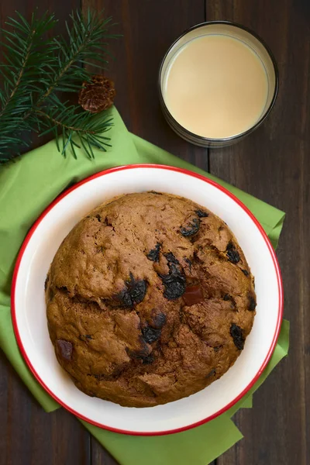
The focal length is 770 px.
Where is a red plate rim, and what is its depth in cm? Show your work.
Position in the image: (162, 168)
Edges: (15, 263), (278, 331)
Size in pixels = √((278 - 15)² + (331 - 263)²) = 272 px
Actual size ≈ 19.8 cm
Distance = focal length × actual size / size in pixels = 770 × 19.8 / 272 = 56.1 cm
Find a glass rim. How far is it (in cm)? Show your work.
Position in the image: (264, 114)
Edges: (207, 142), (236, 22)
Size in pixels = √((236 - 207)² + (142 - 22)²) = 123 px
Actual size ≈ 9.0 cm
Distance = focal length × actual size / size in pixels = 770 × 9.0 / 123 = 56.3 cm
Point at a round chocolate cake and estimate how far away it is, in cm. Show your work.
Position in the image: (148, 300)
Edges: (95, 396), (201, 207)
Size in pixels = √((201 - 95)² + (396 - 207)²) = 217 px
Actual size ≈ 14.7 cm
Distance = focal length × actual size / size in pixels = 770 × 14.7 / 217 = 52.2 cm
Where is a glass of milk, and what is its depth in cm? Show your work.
Position in the image: (218, 83)
Edges: (191, 142), (242, 27)
Size in pixels = √((242 - 191)² + (142 - 27)²) = 126 px
Actual size ≈ 9.4 cm
Distance = focal length × actual size / size in pixels = 770 × 9.4 / 126 = 57.4 cm
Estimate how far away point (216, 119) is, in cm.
57.8
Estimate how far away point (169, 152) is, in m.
0.606
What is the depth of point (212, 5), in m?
0.610
